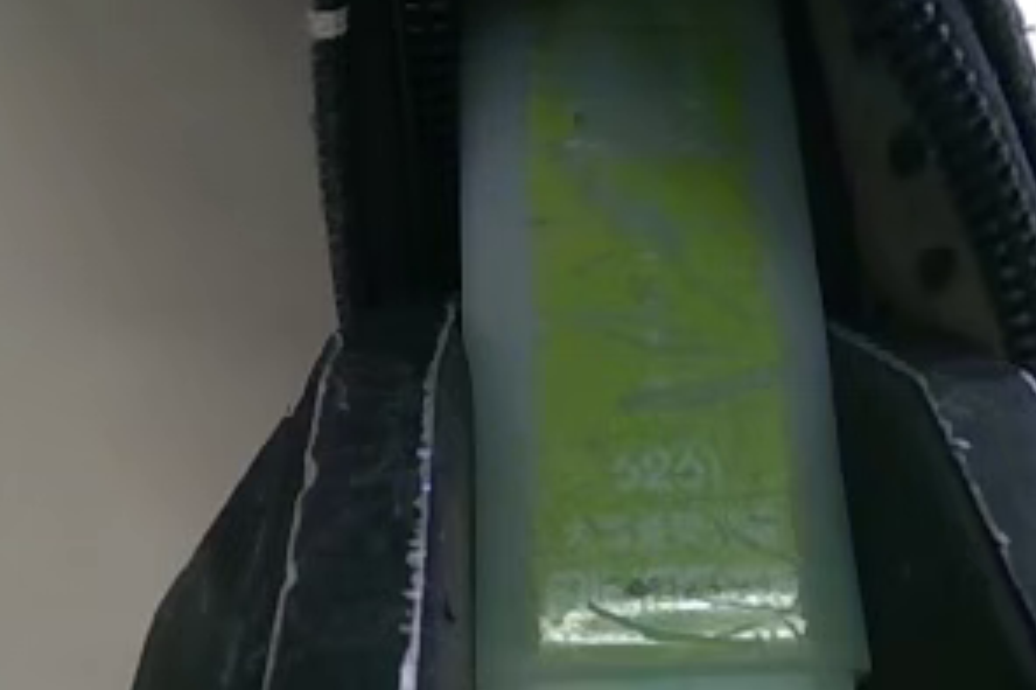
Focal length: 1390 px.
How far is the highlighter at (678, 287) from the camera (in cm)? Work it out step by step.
True size ≈ 2.2 cm
Edge pixels: (468, 295), (818, 283)
Apparent size = sqrt((818 - 468)^2 + (295 - 283)^2) = 350 px
Depth = focal length * true size / apparent size = 1390 * 2.2 / 350 = 8.7 cm
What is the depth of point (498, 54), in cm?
9.6
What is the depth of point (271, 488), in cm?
7.3
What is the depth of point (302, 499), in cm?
7.1
